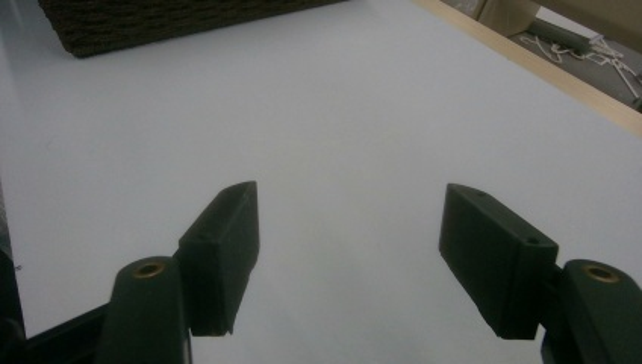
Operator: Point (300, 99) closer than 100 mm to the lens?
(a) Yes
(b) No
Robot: b
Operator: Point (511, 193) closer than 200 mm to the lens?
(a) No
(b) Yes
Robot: a
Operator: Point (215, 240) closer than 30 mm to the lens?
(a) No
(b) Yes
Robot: a
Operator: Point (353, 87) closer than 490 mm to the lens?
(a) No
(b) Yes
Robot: b
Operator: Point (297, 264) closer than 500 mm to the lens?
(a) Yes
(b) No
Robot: a
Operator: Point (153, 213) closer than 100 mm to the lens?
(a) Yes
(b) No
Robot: b
